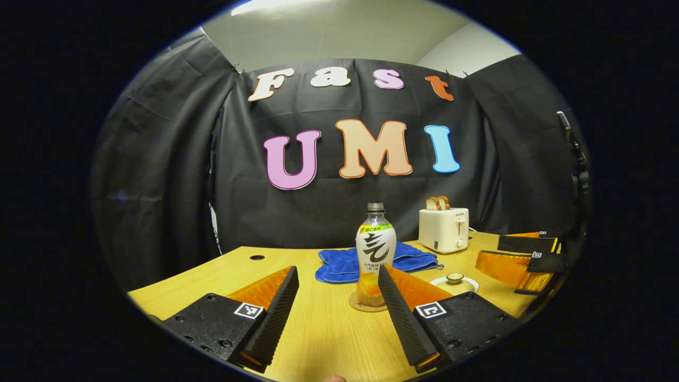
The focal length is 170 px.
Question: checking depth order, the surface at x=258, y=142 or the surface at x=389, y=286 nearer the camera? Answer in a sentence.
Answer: Of the surface at x=258, y=142 and the surface at x=389, y=286, nearest the camera position is the surface at x=389, y=286.

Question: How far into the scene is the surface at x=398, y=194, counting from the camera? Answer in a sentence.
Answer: The depth of the surface at x=398, y=194 is 753 millimeters.

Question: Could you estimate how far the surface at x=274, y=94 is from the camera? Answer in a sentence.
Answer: From the viewpoint of this photo, the surface at x=274, y=94 is 782 millimeters away.

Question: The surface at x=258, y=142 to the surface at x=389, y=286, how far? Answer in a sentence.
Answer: The estimated distance from the surface at x=389, y=286 to the surface at x=258, y=142 is 895 millimeters.

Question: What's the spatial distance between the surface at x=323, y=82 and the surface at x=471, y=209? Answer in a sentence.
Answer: The real-world distance between the surface at x=323, y=82 and the surface at x=471, y=209 is approximately 1141 millimeters.

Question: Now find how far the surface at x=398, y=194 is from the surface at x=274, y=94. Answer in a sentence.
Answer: The distance separating the surface at x=274, y=94 and the surface at x=398, y=194 is roughly 939 millimeters.

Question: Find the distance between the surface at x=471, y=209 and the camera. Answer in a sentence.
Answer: The distance between the lens and the surface at x=471, y=209 is 689 millimeters.

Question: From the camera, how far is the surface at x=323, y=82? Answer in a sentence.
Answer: The estimated depth of the surface at x=323, y=82 from the camera is 775 millimeters.

